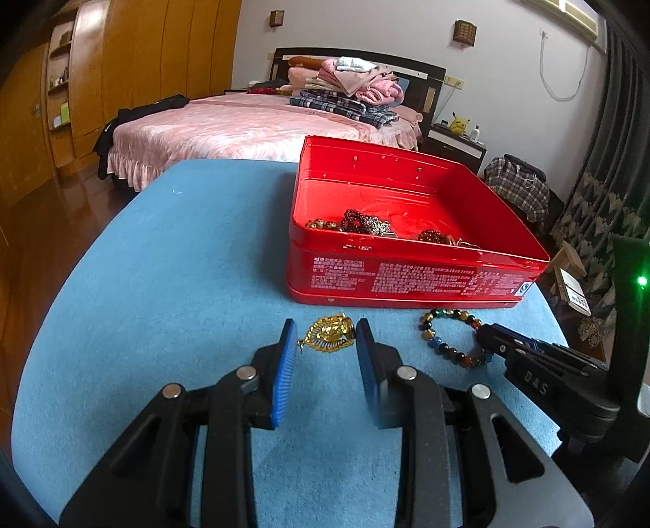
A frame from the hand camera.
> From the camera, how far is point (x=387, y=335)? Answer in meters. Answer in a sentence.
The z-distance from the camera to point (x=387, y=335) is 0.174 m.
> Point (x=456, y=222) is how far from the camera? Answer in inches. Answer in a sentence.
Measured from the camera, point (x=456, y=222) is 12.5 in away.
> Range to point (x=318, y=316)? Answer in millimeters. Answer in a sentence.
In camera coordinates, point (x=318, y=316) has a depth of 179 mm.
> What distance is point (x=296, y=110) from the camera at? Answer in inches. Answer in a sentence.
The depth of point (x=296, y=110) is 43.9 in.
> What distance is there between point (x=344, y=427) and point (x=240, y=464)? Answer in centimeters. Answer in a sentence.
The 3D distance between point (x=344, y=427) and point (x=240, y=464) comes to 9.9 cm.
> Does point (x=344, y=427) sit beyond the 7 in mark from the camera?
no
